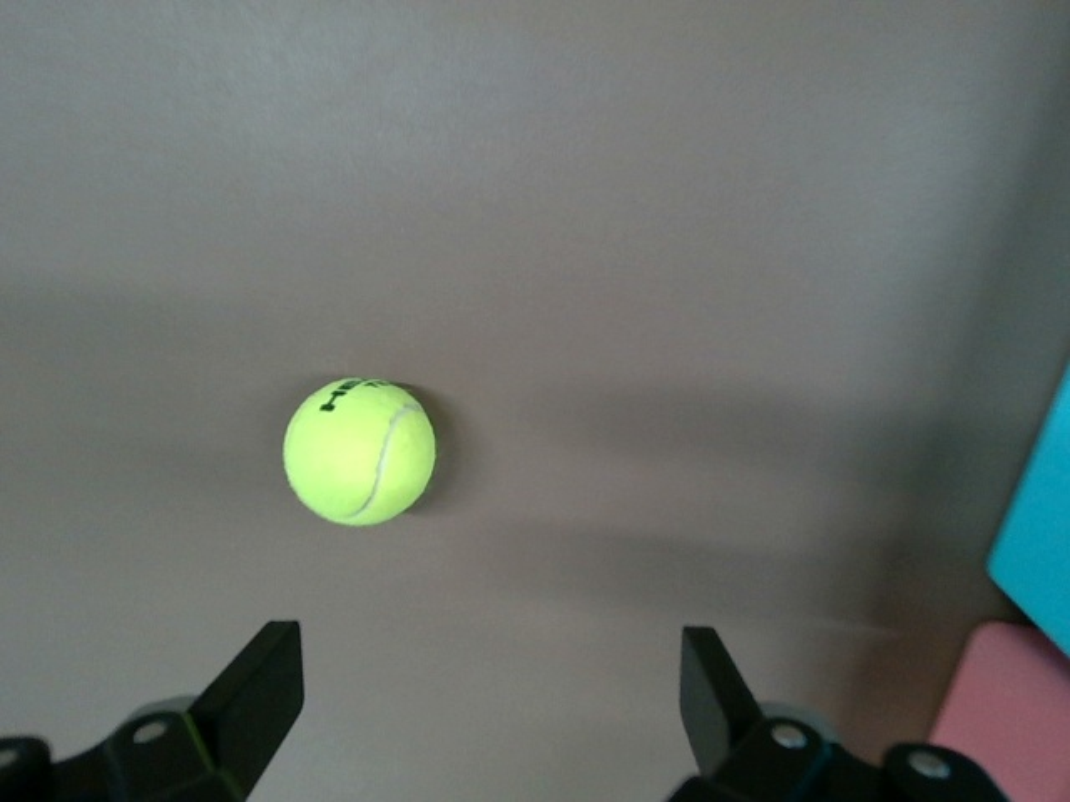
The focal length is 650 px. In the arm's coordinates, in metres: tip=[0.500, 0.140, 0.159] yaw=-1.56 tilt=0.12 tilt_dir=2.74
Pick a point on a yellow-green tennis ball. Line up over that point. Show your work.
Yellow-green tennis ball: pixel (360, 451)
Where the gripper would land: (529, 453)
Gap right in the image ≈ -0.064 m
Gap up in the image ≈ 0.019 m
Image right, in the arm's axes = (cos(yaw), sin(yaw)) = (cos(-1.56), sin(-1.56)) = (0.011, -1.000)
Image up, in the arm's axes = (-sin(yaw), cos(yaw)) = (1.000, 0.011)
Move = gap right × image right + gap up × image up = -0.064 × (0.011, -1.000) + 0.019 × (1.000, 0.011) = (0.018, 0.064) m
Target = tip + move = (0.500, 0.140) + (0.018, 0.064) = (0.518, 0.204) m
Length of the move = √(0.018² + 0.064²) = 0.066 m
Already lined up (within 0.02 m)? 0.066 ≥ 0.02, so no
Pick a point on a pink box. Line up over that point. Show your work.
Pink box: pixel (1008, 722)
Where the gripper would land: (529, 453)
Gap right in the image ≈ 0.240 m
Gap up in the image ≈ -0.134 m
Image right, in the arm's axes = (cos(yaw), sin(yaw)) = (cos(-1.56), sin(-1.56)) = (0.011, -1.000)
Image up, in the arm's axes = (-sin(yaw), cos(yaw)) = (1.000, 0.011)
Move = gap right × image right + gap up × image up = 0.240 × (0.011, -1.000) + (-0.134) × (1.000, 0.011) = (-0.131, -0.241) m
Target = tip + move = (0.500, 0.140) + (-0.131, -0.241) = (0.369, -0.101) m
Length of the move = √((-0.131)² + (-0.241)²) = 0.274 m
Already lined up (within 0.02 m)? 0.274 ≥ 0.02, so no
